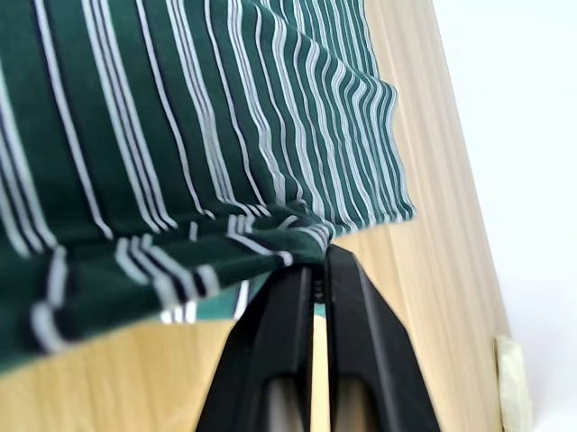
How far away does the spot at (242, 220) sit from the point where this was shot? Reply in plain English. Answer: It's 0.144 meters away.
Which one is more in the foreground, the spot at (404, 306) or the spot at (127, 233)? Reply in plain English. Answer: The spot at (127, 233) is closest.
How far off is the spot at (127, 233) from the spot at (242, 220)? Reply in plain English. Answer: Just about 0.052 meters.
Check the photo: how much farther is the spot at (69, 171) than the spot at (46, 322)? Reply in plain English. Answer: By about 0.023 meters.
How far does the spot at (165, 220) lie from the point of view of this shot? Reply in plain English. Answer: Approximately 0.124 meters.
